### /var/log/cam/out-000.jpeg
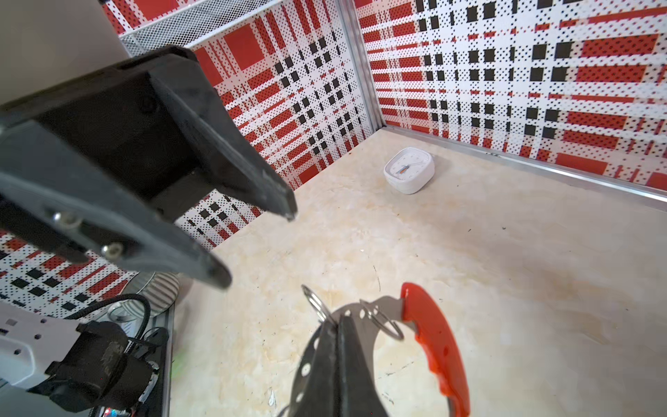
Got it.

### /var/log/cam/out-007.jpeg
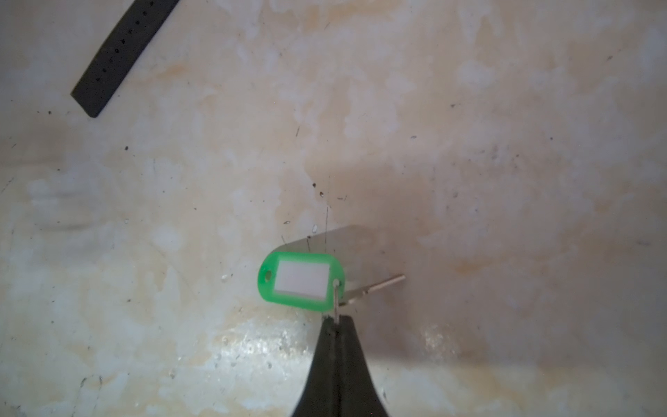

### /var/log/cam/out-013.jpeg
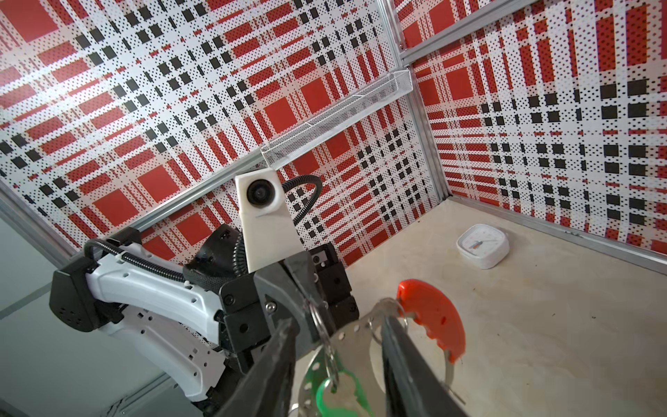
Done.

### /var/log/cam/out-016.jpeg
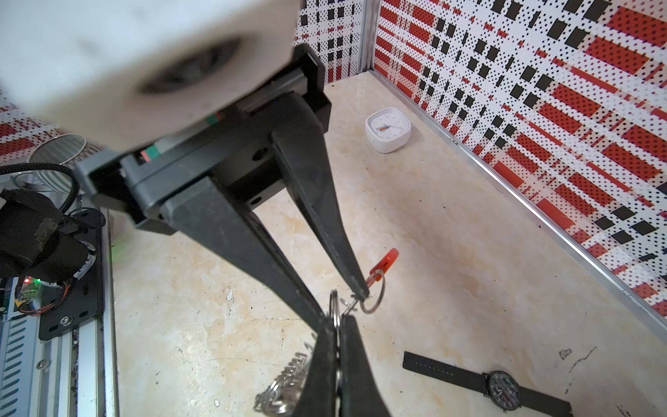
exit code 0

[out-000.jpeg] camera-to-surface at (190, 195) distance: 135 millimetres
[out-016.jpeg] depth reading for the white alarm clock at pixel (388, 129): 535 millimetres
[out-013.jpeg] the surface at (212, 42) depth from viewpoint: 577 millimetres
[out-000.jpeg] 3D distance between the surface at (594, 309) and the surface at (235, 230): 756 millimetres
